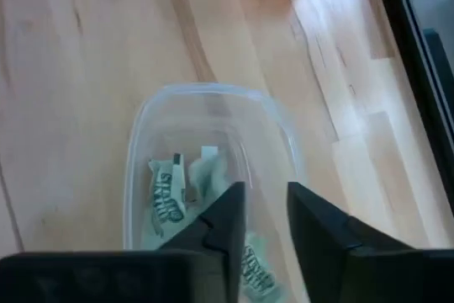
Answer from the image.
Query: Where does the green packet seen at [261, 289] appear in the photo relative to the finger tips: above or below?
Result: Below.
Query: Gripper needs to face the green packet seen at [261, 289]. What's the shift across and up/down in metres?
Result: 0.002m to the left; 0.072m down.
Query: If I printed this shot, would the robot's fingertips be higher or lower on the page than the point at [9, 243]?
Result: Higher.
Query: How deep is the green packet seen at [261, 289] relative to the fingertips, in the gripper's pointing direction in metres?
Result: ~0.021m.
